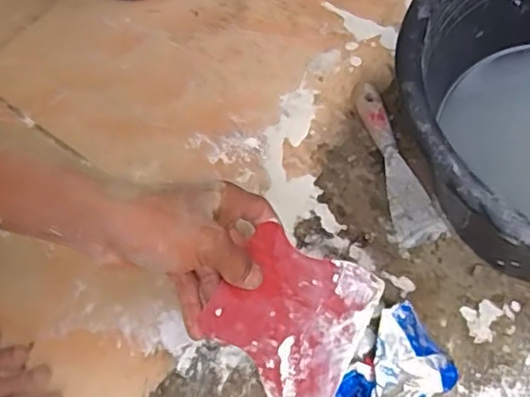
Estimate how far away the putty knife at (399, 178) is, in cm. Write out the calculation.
Edges: (355, 92), (433, 241)
Real span across the line of sight ≈ 16.2 cm
Span in the image = sqrt((433 - 355)^2 + (241 - 92)^2) = 168 px
Focal length ≈ 590 px
Depth = focal length * real span / span in the image = 590 * 16.2 / 168 = 56.9 cm
